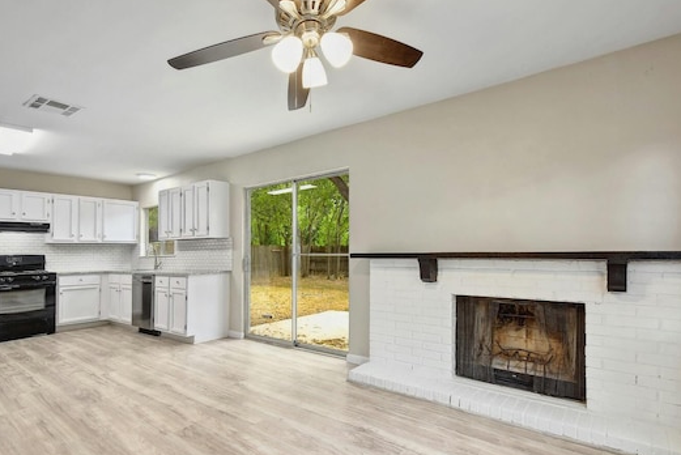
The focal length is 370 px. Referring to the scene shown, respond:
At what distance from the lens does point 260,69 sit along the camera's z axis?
295 centimetres

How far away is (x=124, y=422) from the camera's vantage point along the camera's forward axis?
2.62 m

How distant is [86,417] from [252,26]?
9.84 ft

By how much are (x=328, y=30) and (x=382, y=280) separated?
2249 mm

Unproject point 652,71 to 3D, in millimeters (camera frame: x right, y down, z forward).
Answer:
(2118, -1052, 2571)

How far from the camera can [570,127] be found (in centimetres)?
285

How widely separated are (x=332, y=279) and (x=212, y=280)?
1.95 meters

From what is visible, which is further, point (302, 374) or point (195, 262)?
point (195, 262)

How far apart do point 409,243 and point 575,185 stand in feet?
4.78

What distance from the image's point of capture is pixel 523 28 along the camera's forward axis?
7.98 ft

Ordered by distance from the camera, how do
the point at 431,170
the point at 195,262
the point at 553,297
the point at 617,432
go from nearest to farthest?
the point at 617,432, the point at 553,297, the point at 431,170, the point at 195,262

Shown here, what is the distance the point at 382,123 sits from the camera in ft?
13.0

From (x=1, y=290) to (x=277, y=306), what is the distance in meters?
3.95

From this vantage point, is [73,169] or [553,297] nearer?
[553,297]

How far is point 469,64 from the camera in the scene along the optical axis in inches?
114

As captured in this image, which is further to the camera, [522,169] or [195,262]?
[195,262]

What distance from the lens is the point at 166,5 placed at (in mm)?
2206

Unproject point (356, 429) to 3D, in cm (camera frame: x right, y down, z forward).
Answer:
(11, 139, 249)

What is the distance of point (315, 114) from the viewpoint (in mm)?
3904

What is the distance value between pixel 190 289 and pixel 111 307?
7.84 feet

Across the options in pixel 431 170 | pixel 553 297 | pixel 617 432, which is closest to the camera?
pixel 617 432

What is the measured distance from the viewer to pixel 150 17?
7.56 ft

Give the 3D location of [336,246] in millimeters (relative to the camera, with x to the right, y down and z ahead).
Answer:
(-46, 237, 4471)
